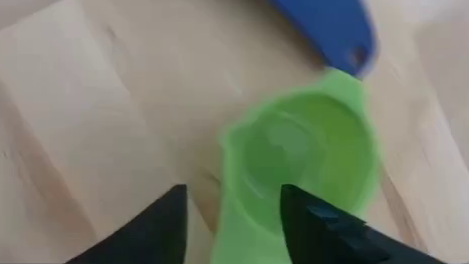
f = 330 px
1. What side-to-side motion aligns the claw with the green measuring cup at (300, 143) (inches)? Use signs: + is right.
1.2
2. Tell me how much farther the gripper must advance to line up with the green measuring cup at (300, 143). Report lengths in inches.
1.5
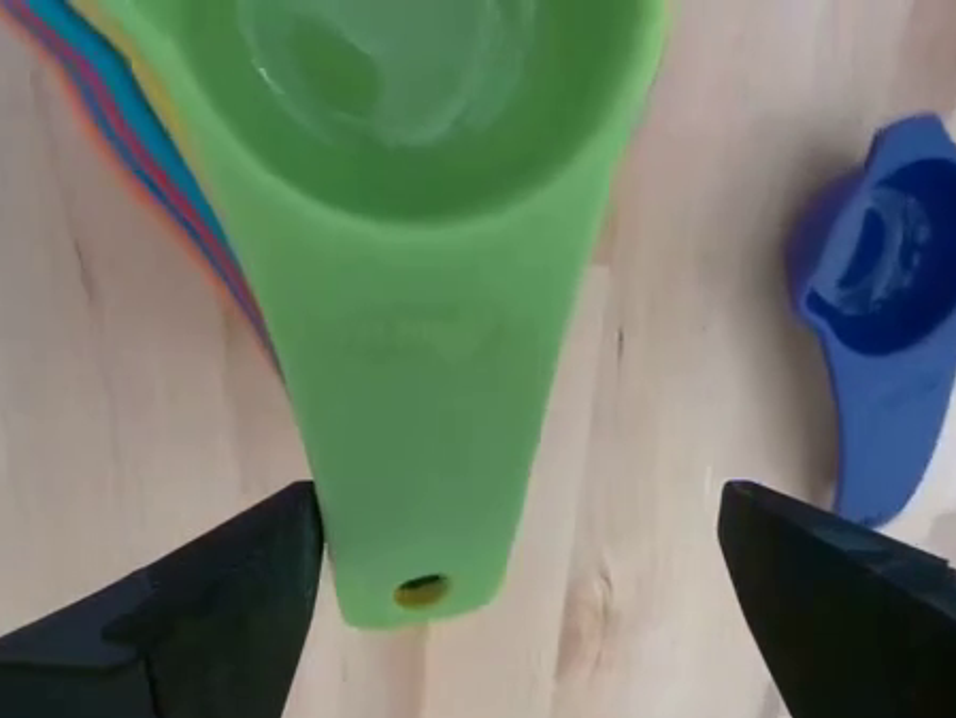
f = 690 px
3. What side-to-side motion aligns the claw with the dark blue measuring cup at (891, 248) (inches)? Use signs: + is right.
4.1
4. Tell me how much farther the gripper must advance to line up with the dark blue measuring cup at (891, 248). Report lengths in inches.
3.6
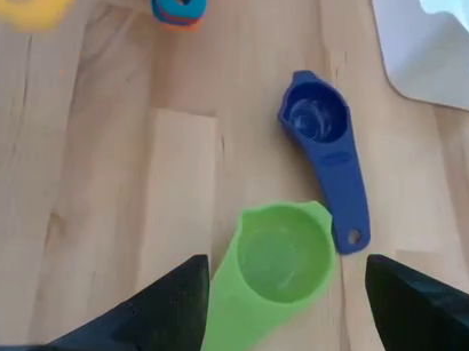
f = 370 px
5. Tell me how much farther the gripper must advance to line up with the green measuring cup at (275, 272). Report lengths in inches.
4.2
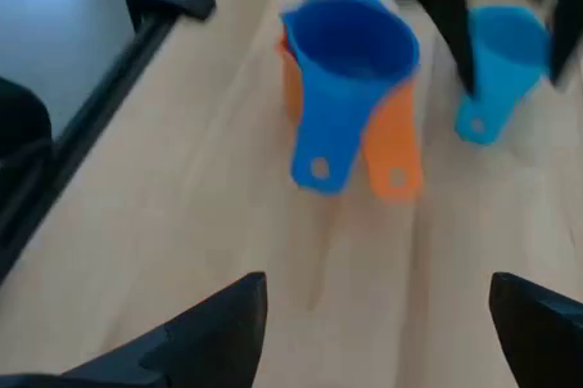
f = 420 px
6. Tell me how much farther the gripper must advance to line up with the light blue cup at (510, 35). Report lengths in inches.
10.3
